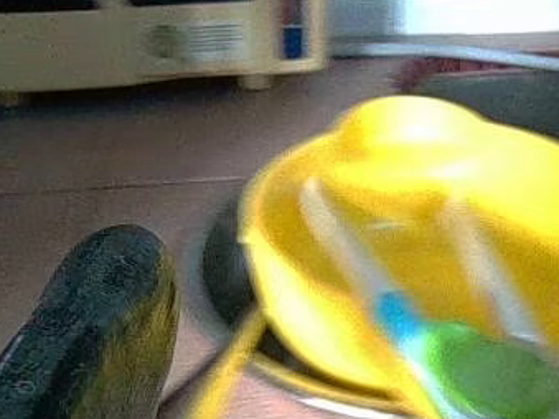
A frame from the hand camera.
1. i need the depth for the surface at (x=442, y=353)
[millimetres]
132 mm.
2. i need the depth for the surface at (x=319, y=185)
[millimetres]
236 mm.
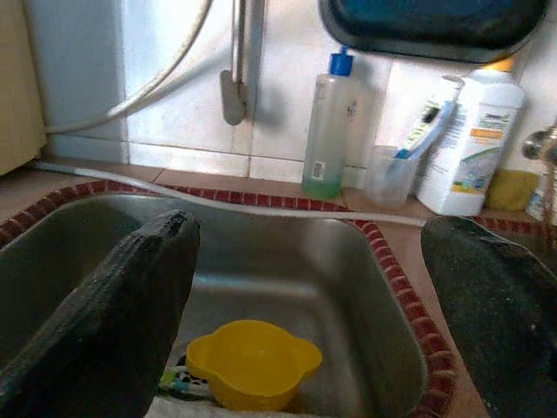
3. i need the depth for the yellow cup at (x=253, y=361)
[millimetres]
381 mm.
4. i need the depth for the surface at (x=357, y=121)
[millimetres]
536 mm.
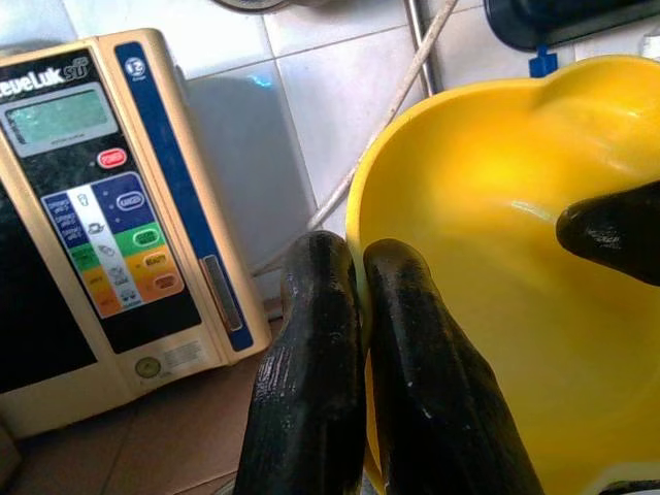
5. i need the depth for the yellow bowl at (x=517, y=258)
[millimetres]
158 mm.
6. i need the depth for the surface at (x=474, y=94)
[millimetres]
139 mm.
